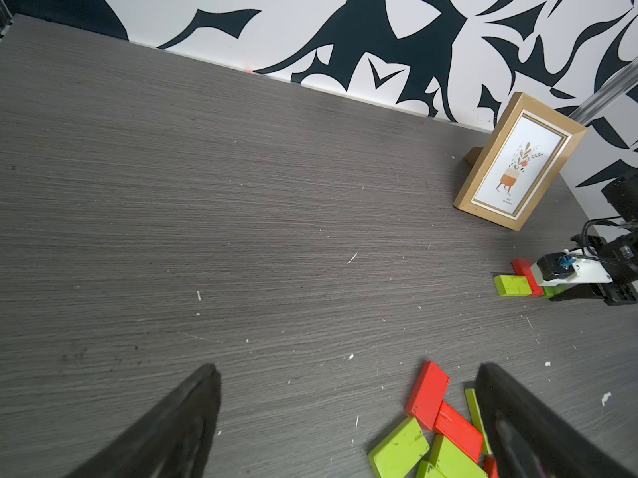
pixel (154, 147) z distance from camera: 365mm
camera range to pixel (186, 393): 85mm
pixel (387, 138) depth from viewpoint: 517mm
depth reading for pixel (69, 316): 261mm
estimated 3D distance, pixel (154, 147) to pixel (473, 454): 509mm
